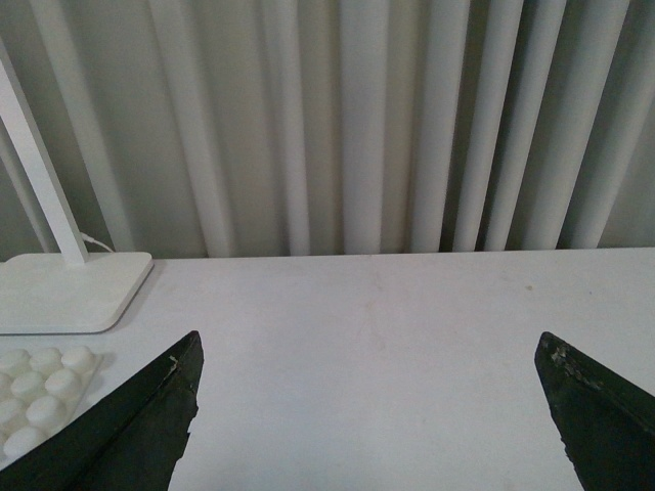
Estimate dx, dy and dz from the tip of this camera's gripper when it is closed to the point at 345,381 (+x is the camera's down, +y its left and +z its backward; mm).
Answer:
(107, -9, -303)

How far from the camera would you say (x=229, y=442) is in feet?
1.136

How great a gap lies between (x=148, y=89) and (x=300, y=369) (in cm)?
42.2

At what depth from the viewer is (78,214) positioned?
0.641m

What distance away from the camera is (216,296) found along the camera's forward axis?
529mm

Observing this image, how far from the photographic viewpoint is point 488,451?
1.096 ft

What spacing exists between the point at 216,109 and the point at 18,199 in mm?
346

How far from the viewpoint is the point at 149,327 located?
1.562 feet

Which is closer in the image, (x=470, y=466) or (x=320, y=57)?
(x=470, y=466)

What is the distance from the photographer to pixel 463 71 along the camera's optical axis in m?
0.531

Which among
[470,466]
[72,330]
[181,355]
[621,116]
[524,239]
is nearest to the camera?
[181,355]

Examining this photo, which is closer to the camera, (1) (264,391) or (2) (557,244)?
(1) (264,391)

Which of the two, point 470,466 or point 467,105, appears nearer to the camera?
point 470,466

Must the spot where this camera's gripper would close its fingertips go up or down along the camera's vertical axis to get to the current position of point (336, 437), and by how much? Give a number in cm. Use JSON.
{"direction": "down", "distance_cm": 13.8}

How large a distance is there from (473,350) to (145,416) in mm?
418

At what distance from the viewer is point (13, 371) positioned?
1.285 feet

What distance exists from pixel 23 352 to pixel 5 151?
0.995 ft

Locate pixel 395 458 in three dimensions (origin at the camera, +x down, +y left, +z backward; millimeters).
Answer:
(170, -55, -330)

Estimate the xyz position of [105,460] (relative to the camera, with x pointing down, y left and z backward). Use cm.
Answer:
(3.3, 3.5, -6.3)

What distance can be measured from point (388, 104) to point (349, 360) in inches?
13.38

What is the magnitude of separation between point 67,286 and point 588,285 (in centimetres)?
68.0

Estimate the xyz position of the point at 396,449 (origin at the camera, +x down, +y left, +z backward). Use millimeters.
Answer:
(166, -57, -338)

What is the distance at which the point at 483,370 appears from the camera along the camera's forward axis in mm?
411

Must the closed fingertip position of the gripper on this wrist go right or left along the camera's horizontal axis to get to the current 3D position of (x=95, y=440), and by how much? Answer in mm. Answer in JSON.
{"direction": "left", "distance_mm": 45}

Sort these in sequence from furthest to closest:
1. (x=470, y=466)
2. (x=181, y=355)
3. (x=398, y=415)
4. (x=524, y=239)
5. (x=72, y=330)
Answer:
(x=524, y=239), (x=72, y=330), (x=398, y=415), (x=470, y=466), (x=181, y=355)

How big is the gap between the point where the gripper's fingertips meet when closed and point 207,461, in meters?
0.295

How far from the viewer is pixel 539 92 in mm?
506
